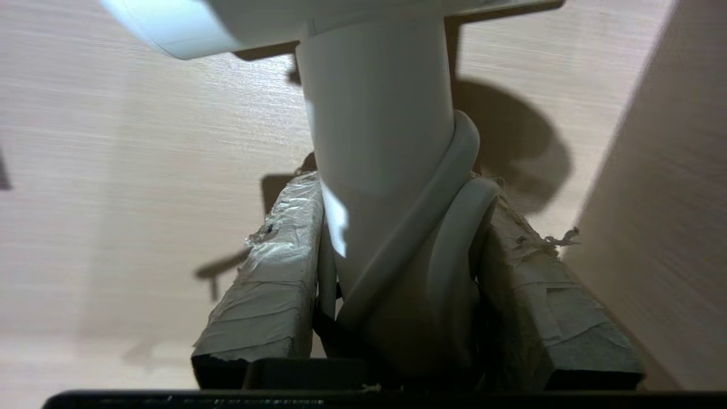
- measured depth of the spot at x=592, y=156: 311 millimeters
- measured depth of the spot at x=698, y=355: 215 millimeters
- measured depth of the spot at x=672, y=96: 242 millimeters
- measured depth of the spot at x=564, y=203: 327 millimeters
